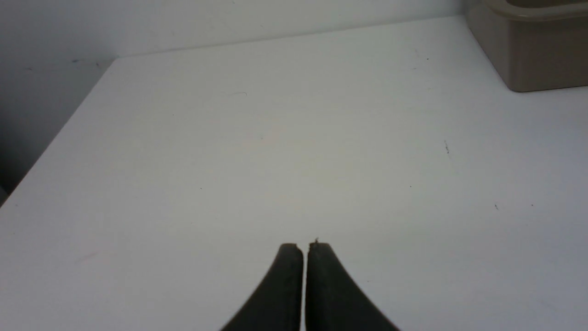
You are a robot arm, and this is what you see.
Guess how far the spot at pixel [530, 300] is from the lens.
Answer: ~9.4 inches.
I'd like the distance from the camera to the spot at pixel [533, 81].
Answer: ~14.7 inches.
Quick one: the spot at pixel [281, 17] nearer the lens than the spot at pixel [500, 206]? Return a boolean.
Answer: False
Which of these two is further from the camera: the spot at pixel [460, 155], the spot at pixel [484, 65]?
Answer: The spot at pixel [484, 65].
